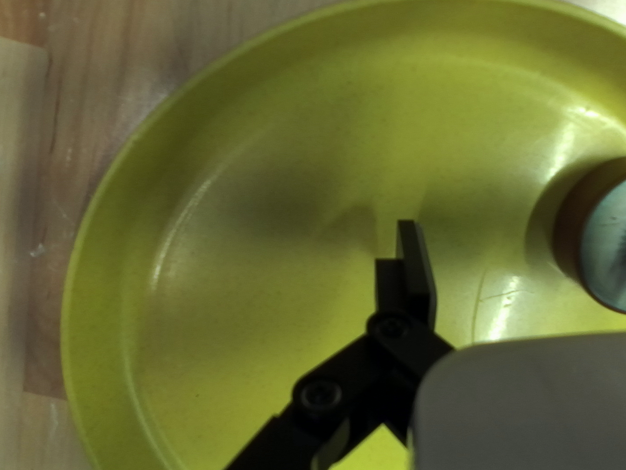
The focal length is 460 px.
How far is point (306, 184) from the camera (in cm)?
16.1
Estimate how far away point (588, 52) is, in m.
0.138
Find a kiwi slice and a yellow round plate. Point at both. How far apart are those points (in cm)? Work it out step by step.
Kiwi slice: at (606, 230), depth ≈ 14.4 cm
Yellow round plate: at (429, 111), depth ≈ 15.5 cm
Gap in the image plane ≈ 6.7 cm
Depth gap = 15.5 − 14.4 = 1.1 cm
Distance = √(gap in the image plane² + depth gap²) = √(6.7² + 1.1²) = 6.8 cm
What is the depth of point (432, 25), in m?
0.138
